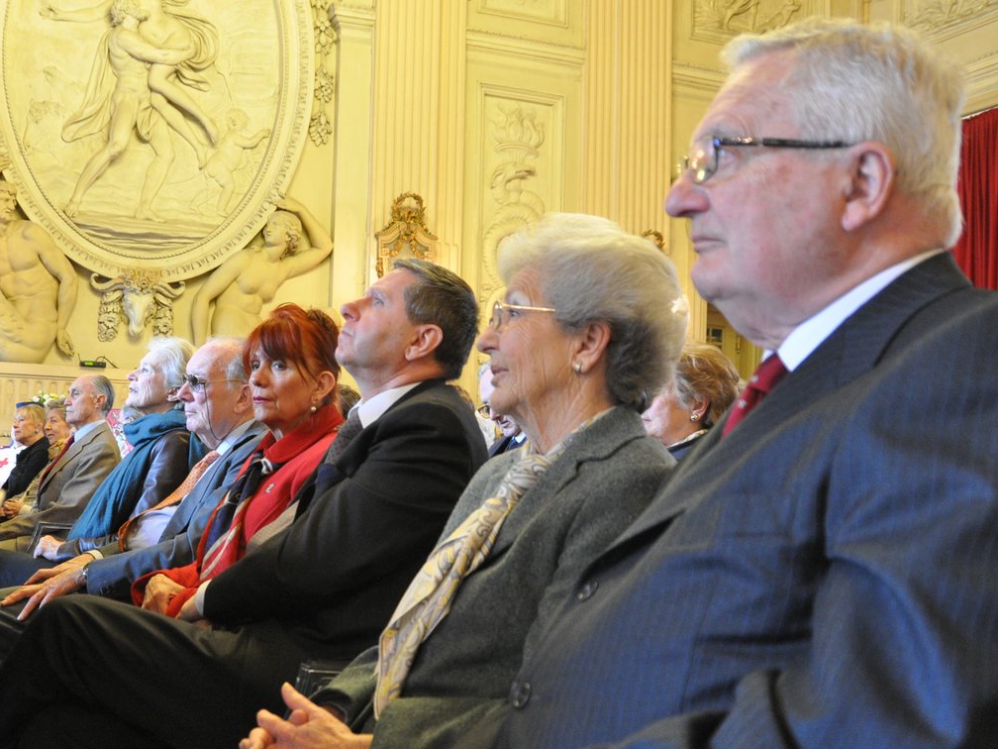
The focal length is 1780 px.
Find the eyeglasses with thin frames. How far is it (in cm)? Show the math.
Pixel: (717, 144)
Edge pixels: (675, 165), (854, 144)
Apparent span = √((854 - 675)² + (165 - 144)²) = 180 px
Physical span ≈ 16.1 cm
Depth = focal length × physical span / apparent span = 1780 × 16.1 / 180 = 159.2 cm
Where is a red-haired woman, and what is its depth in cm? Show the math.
Pixel: (275, 460)
Edge pixels: (186, 618), (326, 317)
Apparent span = √((326 - 186)² + (618 - 317)²) = 332 px
Physical span ≈ 54.8 cm
Depth = focal length × physical span / apparent span = 1780 × 54.8 / 332 = 293.8 cm
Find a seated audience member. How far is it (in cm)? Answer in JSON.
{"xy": [443, 600], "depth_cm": 189.9}
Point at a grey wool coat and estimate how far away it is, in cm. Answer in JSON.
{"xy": [422, 711], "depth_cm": 180.1}
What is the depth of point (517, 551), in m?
1.868
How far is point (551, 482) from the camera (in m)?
1.900
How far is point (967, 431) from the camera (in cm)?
133.1
